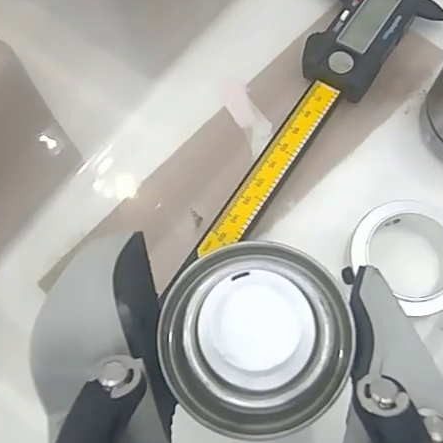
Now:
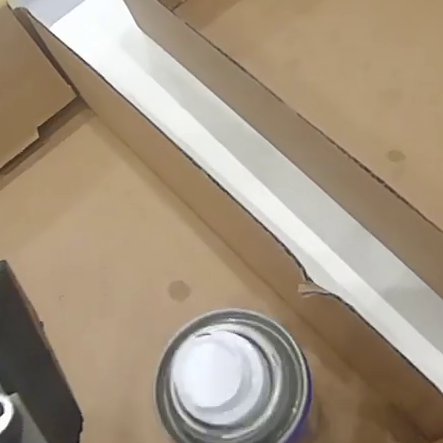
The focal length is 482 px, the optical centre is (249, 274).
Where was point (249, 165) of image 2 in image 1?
out of view
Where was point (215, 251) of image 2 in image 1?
out of view
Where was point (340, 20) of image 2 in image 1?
out of view
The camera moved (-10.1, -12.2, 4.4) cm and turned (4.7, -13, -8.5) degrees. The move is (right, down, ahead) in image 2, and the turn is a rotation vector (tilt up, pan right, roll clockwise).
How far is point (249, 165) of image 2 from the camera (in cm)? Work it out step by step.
In image 1: out of view, so can't triangulate
Depth ≈ 27.3 cm
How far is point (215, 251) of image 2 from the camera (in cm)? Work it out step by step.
In image 1: out of view, so can't triangulate
Depth ≈ 25.2 cm
